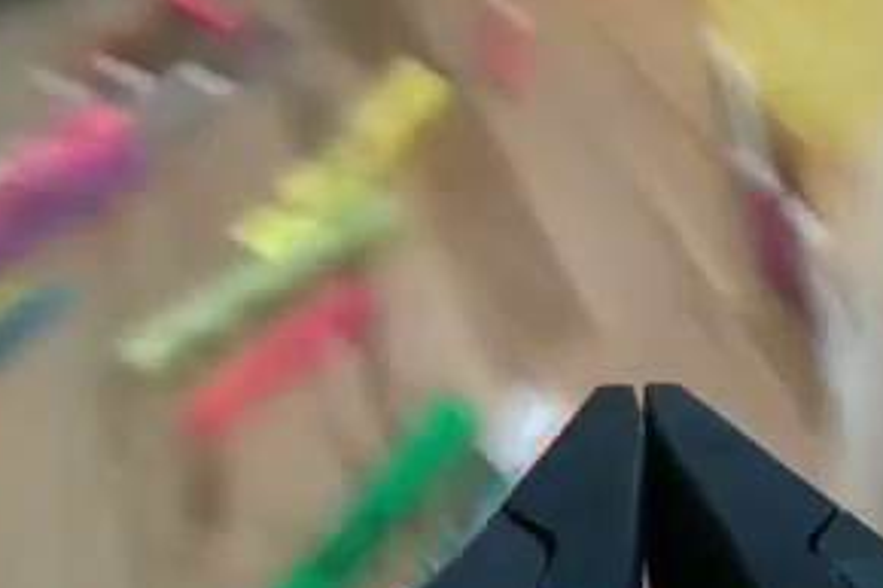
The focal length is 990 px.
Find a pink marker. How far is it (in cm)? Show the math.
Position in the image: (330, 318)
Endpoints: (186, 419), (370, 293)
Size in pixels = sqrt((370 - 186)**2 + (419 - 293)**2) = 223 px
Physical size ~ 8.3 cm
Distance = focal length * physical size / size in pixels = 990 * 8.3 / 223 = 36.8 cm
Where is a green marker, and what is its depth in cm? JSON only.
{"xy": [436, 440], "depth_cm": 32.7}
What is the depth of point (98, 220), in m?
0.458
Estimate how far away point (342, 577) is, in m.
0.305
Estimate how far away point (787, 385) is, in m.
0.321
